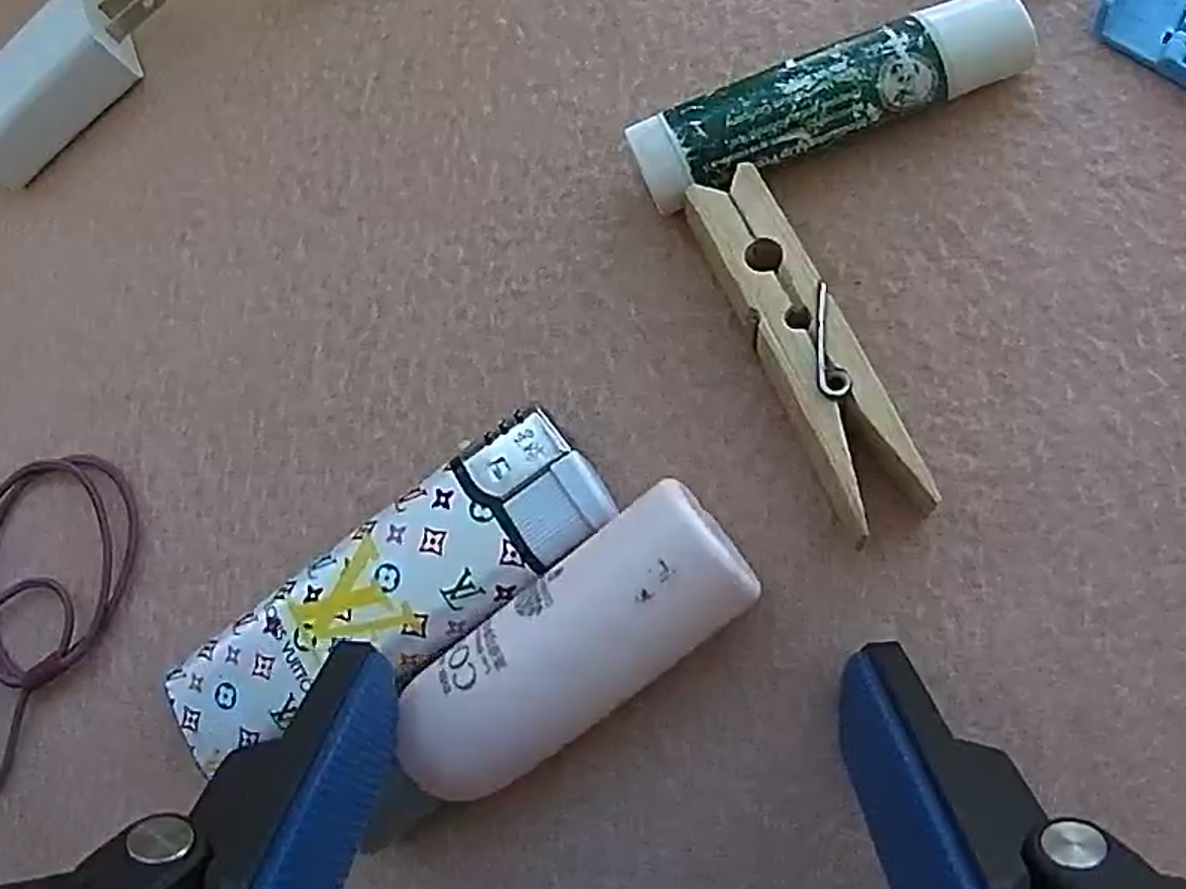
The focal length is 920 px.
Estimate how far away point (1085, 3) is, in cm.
14.2
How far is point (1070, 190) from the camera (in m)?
0.134
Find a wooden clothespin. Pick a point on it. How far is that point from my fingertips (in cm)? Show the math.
Where the fingertips would meet: at (622, 675), depth ≈ 12.9 cm
Wooden clothespin: at (813, 360), depth ≈ 12.5 cm
Ahead = object depth - fingertip depth = 12.5 - 12.9 = -0.4 cm
Right of the fingertips ≈ 2.6 cm
Down from the fingertips ≈ -4.5 cm
Total distance = √(ahead² + right² + down²) = √((-0.4)² + 2.6² + (-4.5)²) = 5.2 cm
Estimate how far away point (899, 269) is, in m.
0.138
